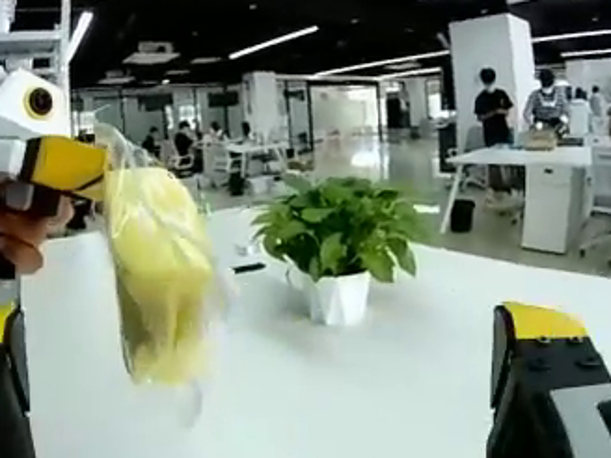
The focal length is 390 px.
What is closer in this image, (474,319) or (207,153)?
(474,319)

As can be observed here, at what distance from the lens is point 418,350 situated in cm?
72.5

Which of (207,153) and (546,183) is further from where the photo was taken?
(207,153)

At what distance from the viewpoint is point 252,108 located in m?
5.446

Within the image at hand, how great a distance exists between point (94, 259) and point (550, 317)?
4.749ft

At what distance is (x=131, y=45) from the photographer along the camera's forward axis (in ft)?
15.912

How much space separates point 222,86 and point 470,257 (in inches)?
214.47

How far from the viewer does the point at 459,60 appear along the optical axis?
5.167 m

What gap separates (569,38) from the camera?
5.027 meters

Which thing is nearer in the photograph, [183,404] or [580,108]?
[183,404]

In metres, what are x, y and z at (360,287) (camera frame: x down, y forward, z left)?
(0.128, 0.835, -0.118)

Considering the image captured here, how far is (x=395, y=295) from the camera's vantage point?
0.968 metres

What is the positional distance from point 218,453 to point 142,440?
0.392 feet

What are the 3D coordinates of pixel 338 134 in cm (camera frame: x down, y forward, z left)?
(-136.5, 563.5, -48.9)

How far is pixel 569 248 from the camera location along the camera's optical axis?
2786mm

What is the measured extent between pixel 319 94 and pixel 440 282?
5.005m

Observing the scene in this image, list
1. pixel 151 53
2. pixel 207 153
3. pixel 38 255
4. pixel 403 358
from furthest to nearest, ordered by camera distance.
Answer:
pixel 207 153, pixel 151 53, pixel 403 358, pixel 38 255

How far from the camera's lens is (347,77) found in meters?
5.519

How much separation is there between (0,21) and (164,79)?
153.72 inches

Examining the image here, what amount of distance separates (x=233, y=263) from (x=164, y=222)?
110.1 centimetres

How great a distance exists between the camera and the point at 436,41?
17.822 feet

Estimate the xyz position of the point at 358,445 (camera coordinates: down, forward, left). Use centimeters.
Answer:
(32.1, 50.8, -8.3)

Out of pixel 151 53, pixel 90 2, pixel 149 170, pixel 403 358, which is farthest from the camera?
pixel 151 53
